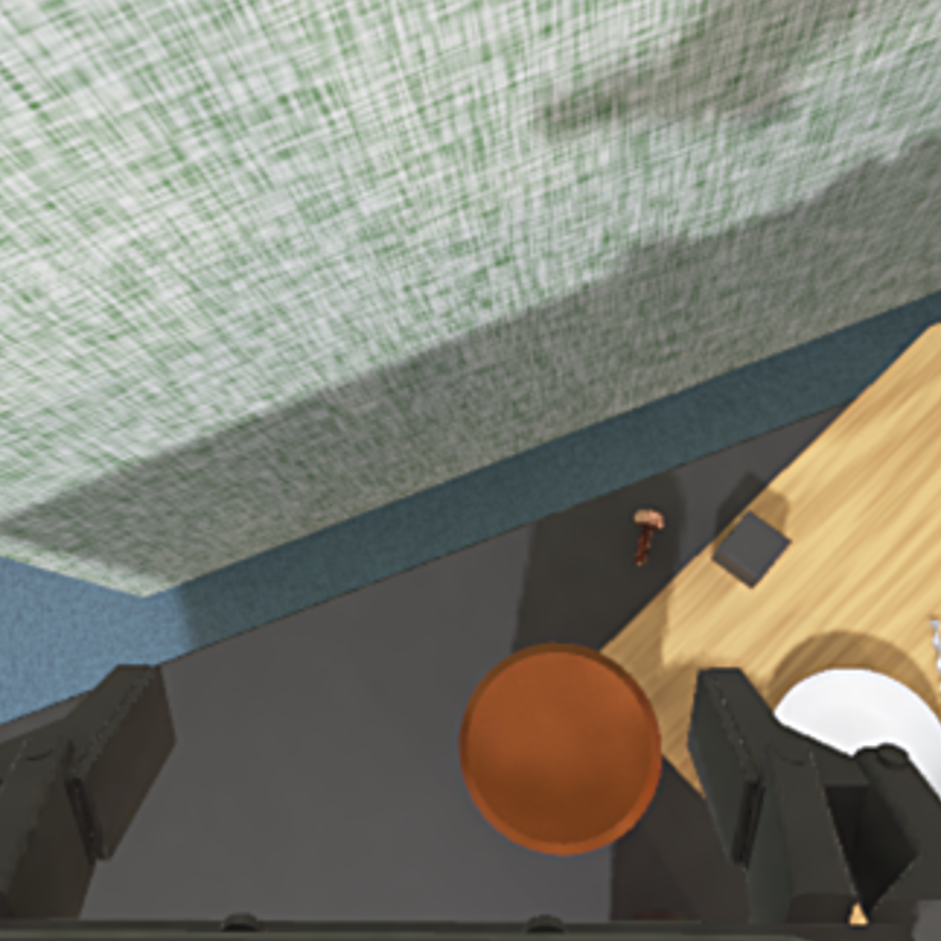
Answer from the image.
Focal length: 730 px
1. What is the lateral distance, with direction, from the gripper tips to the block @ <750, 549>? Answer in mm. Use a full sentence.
To be in line with the block @ <750, 549>, the fingertips should slide 138 mm right.
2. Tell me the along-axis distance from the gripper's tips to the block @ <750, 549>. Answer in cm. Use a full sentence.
Along the tool axis, the block @ <750, 549> sits beyond the tool tip by 20.6 cm.
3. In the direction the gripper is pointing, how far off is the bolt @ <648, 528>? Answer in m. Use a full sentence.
Measured along the approach axis, the fingertips are short of the bolt @ <648, 528> by 0.235 m.
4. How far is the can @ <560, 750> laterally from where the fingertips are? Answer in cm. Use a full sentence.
Compared with the fingertips, the can @ <560, 750> sits off to the side by 3.7 cm right.
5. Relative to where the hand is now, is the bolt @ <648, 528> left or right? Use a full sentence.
Relative to the gripper, the bolt @ <648, 528> is on the right.
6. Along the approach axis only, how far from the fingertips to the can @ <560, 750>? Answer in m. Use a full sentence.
The approach depth from the fingertips to the can @ <560, 750> is about 0.094 m.
